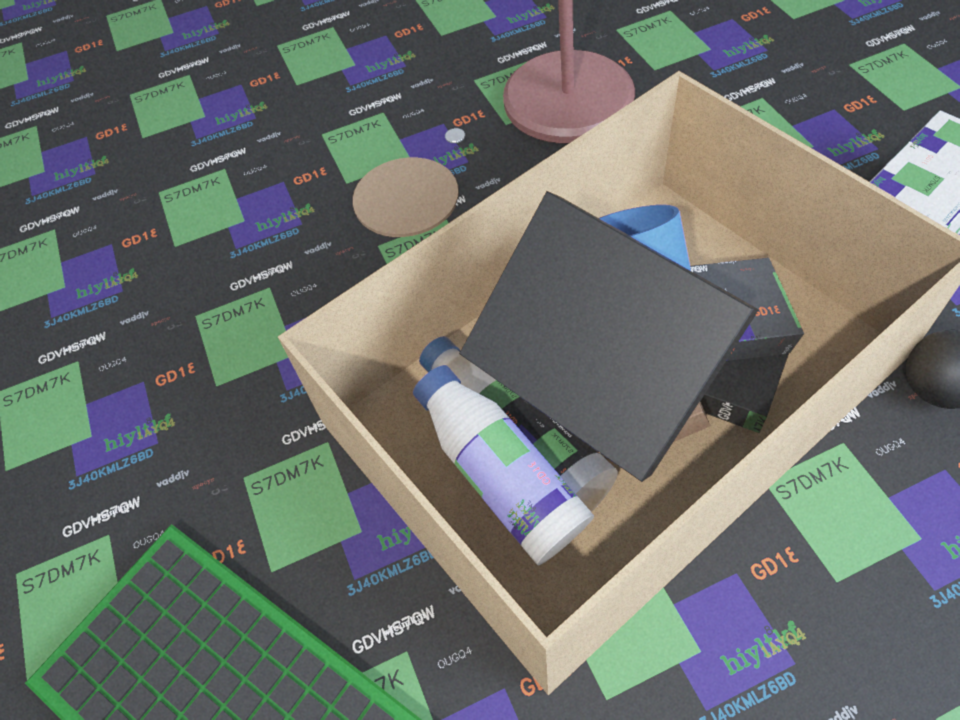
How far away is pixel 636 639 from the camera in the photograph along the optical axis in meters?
0.502

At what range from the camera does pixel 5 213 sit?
77.3 centimetres

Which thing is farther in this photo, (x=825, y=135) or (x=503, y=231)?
(x=825, y=135)

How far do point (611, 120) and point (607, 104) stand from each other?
0.583 feet

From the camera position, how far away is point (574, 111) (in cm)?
75.9

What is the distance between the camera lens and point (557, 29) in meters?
0.862

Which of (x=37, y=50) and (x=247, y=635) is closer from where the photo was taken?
(x=247, y=635)

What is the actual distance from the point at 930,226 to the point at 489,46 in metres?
0.513

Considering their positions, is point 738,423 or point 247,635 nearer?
point 247,635

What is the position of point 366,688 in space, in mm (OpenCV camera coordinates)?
(-71, 205, 486)

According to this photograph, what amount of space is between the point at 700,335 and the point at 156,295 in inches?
19.34

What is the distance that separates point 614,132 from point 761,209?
0.453ft

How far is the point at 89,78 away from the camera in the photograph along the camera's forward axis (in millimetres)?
884

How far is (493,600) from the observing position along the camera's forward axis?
0.433 metres

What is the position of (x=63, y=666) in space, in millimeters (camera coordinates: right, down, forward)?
(-271, 199, 506)

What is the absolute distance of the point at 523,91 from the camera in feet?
2.564

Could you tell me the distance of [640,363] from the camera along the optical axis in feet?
1.478
